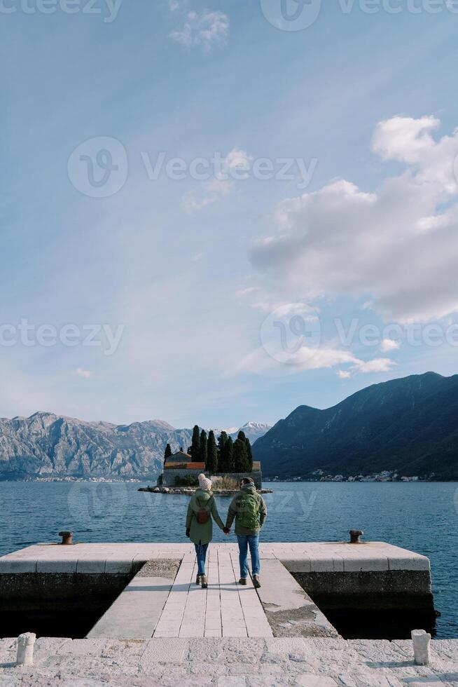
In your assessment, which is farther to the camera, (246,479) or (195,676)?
(246,479)

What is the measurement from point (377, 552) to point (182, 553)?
6178 millimetres

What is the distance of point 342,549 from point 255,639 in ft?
29.4

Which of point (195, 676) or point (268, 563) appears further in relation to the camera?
point (268, 563)

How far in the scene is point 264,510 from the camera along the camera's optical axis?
457 inches

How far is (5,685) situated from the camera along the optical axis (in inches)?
237

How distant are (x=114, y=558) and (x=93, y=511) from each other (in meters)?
56.8

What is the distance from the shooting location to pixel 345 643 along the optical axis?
765cm

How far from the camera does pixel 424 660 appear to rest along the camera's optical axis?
22.0 feet

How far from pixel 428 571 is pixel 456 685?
30.5 ft

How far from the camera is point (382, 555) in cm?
1455

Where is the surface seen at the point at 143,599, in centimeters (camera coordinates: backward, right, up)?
(-1040, -185, -550)

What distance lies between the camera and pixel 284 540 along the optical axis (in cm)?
3331

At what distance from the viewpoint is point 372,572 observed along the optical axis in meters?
14.0

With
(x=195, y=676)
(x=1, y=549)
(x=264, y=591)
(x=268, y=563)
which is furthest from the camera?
(x=1, y=549)

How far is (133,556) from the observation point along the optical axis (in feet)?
47.8

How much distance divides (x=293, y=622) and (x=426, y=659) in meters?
2.76

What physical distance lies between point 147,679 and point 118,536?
33.7 meters

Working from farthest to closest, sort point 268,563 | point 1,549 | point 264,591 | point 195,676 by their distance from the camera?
1. point 1,549
2. point 268,563
3. point 264,591
4. point 195,676

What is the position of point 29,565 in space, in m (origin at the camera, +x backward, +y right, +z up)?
(-13.96, -5.76, -6.41)

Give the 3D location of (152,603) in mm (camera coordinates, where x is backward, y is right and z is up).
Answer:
(-10039, -1594, -5394)

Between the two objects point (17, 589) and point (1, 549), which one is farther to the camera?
point (1, 549)

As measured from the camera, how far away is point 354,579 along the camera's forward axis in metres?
14.0
